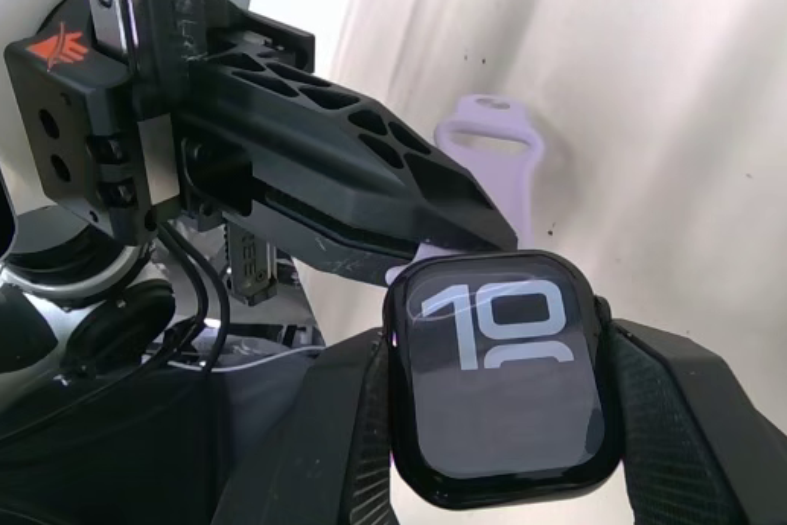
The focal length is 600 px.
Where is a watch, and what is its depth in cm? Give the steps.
Location: (501, 373)
Edge pixels: (488, 256), (513, 505)
Size in pixels = √((513 - 488)² + (505 - 256)²) = 250 px
Real size ≈ 3.9 cm
Distance = focal length × real size / size in pixels = 600 × 3.9 / 250 = 9.4 cm
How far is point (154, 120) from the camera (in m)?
0.112
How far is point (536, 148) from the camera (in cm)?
17.0
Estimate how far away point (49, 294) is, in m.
0.286
